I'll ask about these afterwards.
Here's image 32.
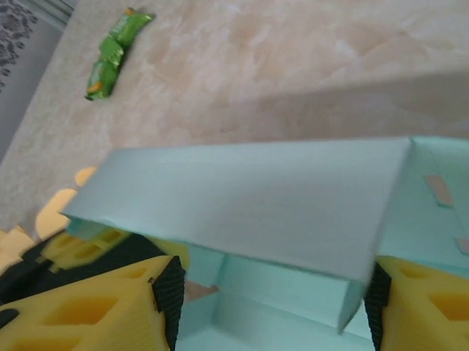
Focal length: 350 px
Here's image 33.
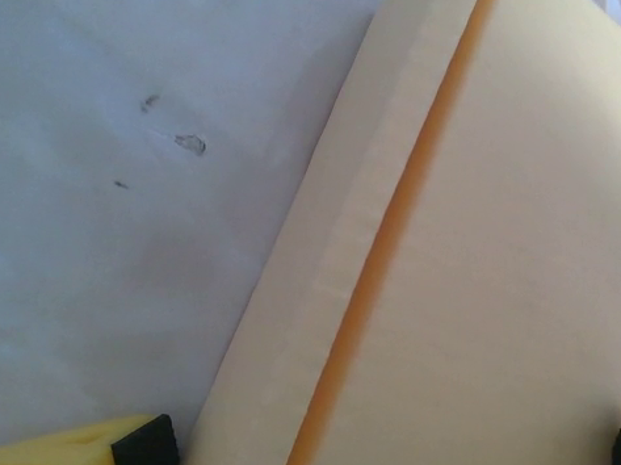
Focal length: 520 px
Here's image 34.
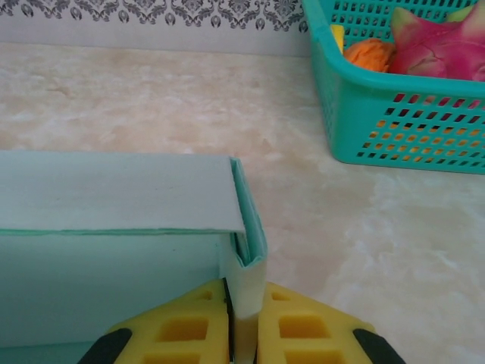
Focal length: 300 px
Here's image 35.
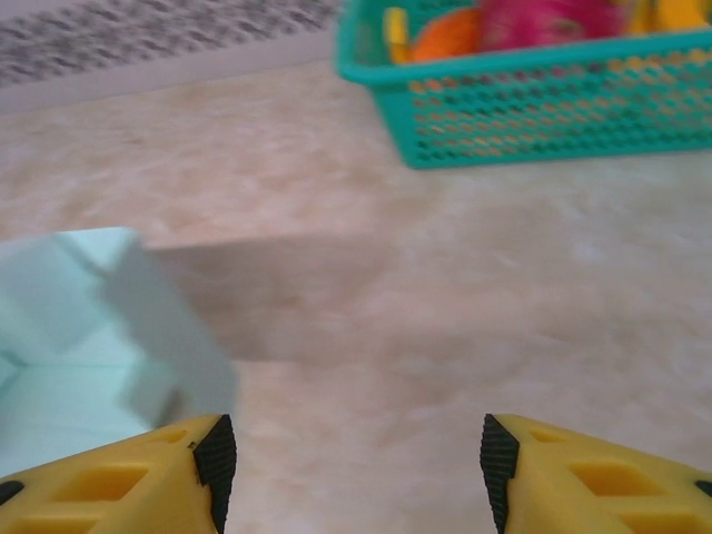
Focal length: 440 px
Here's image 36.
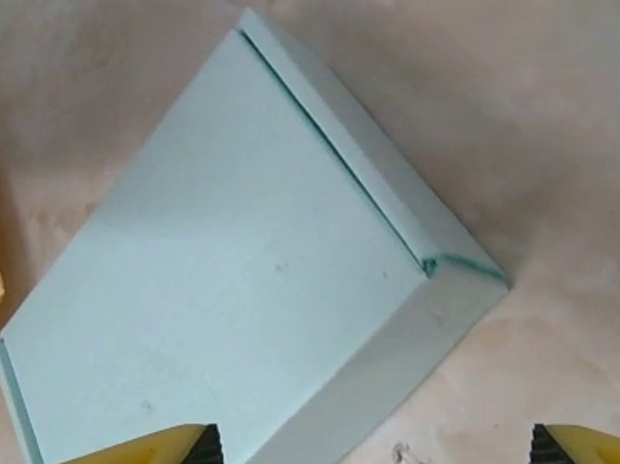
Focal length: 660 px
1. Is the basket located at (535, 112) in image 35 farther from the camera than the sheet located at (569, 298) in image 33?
yes
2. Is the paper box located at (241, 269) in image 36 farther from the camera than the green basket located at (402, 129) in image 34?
no
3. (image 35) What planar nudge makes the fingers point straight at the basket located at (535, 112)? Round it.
right by 0.12 m and up by 0.04 m
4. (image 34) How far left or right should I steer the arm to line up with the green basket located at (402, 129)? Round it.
right by 0.12 m
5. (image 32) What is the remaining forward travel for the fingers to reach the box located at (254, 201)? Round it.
0.01 m
